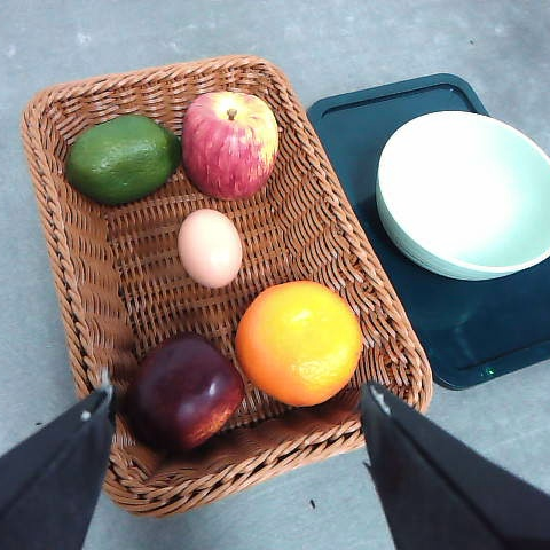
Which way, leftward or rightward in the camera's view, must the dark red apple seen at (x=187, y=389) be slid to knock into the orange seen at (x=299, y=332)?
a. rightward
b. leftward
=> a.
Treating the picture as a map oriented with north at the top, which is further south: the orange seen at (x=299, y=332) or the egg seen at (x=210, y=243)?
a. the egg
b. the orange
=> b.
Which way should the gripper drift, right or left, to bump into the dark red apple?
a. left
b. right
=> a.
Sweeping across the image from its right edge, which of the egg seen at (x=210, y=243) or the orange seen at (x=299, y=332) would the gripper draw level with first?
a. the orange
b. the egg
=> a.
Would tapping the brown woven wicker basket seen at (x=128, y=295) from the left move it closer to the middle of the image?
a. no
b. yes
=> b.
